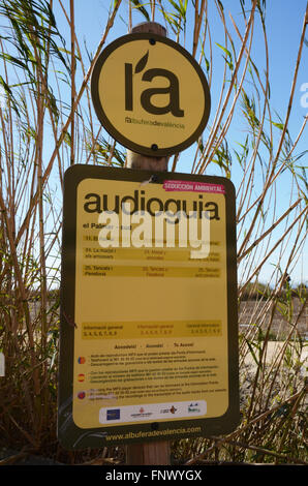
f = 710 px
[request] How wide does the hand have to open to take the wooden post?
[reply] 0.09 meters
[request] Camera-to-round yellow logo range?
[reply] 2.01 meters
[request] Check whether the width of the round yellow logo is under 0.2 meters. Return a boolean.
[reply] False
